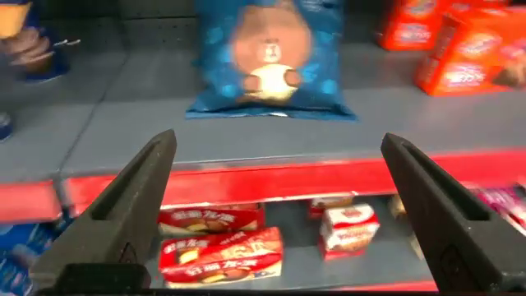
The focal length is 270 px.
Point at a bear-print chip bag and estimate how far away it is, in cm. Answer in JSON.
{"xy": [267, 62], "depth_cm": 28.4}
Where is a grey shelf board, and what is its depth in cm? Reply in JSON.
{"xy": [389, 264], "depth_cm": 60.0}
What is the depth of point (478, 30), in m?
0.315
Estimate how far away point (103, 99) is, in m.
0.358
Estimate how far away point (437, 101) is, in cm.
36.8
